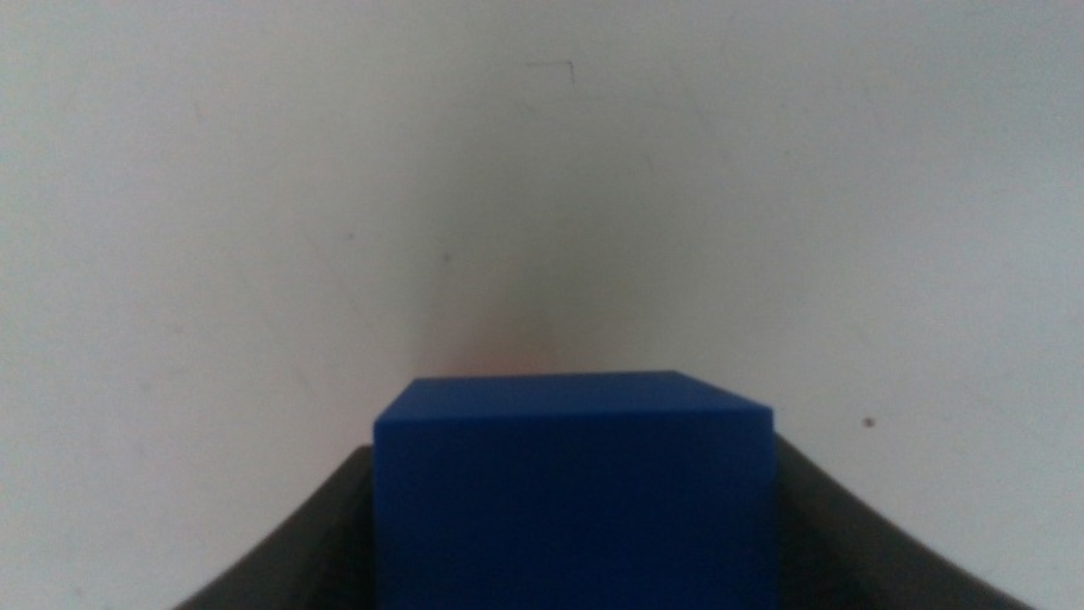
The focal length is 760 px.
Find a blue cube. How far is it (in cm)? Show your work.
Position in the image: (573, 488)
Opposite edges: (375, 491), (773, 491)
Span in the image = 773 − 375 = 398 px
Real span ≈ 5.3 cm
Distance from the camera = focal length × real span ÷ span in the image = 760 × 5.3 ÷ 398 = 10.1 cm
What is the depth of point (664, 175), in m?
0.23
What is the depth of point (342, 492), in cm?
9.9
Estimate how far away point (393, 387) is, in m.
0.23
